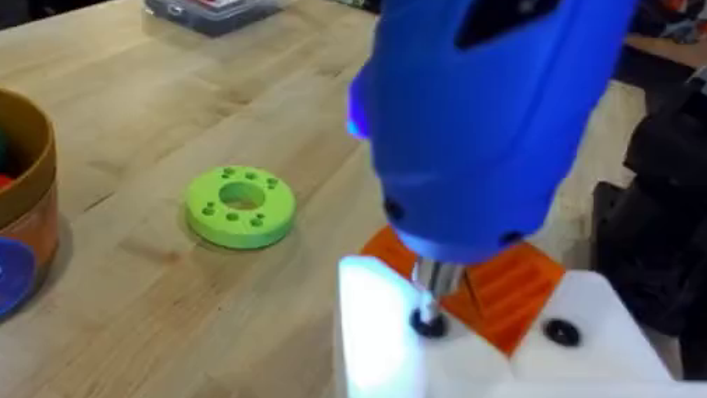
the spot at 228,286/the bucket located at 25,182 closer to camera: The bucket located at 25,182.
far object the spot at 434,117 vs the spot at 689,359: The spot at 689,359.
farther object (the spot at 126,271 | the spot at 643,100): The spot at 643,100.
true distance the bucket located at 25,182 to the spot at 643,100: 872 mm.
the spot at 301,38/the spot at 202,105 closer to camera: The spot at 202,105.
